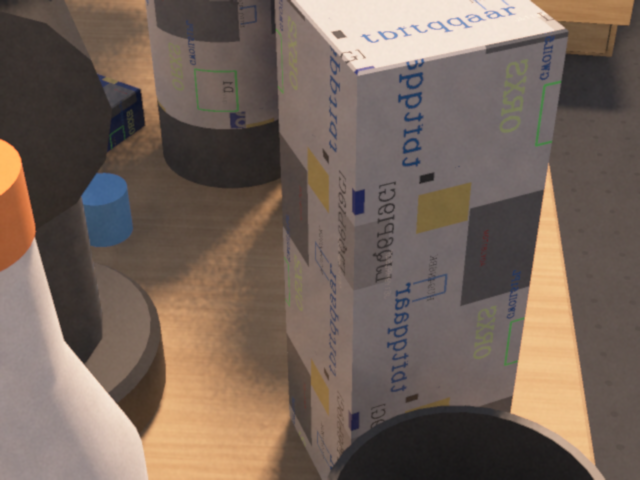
Would you say the point at x=625, y=427 or the cap seen at x=107, y=210 is farther from the camera?
Looks like the point at x=625, y=427.
Compare the depth of the point at x=52, y=413 and the point at x=430, y=78. Which is farther?
Farther: the point at x=430, y=78
What's the straight distance from the point at x=430, y=78 over to the cap seen at x=107, y=210? A rough figure will do.
Close to 11 in.
What's the 3D distance the point at x=472, y=407 to the point at x=468, y=385? A rough figure will do.
approx 2 in
What's nearer the camera in this picture, the point at x=519, y=245 or the point at x=177, y=284?
Closer: the point at x=519, y=245
Looking at this photo, what's the depth of the point at x=468, y=385? A rough figure will do.
It's 16 in away.
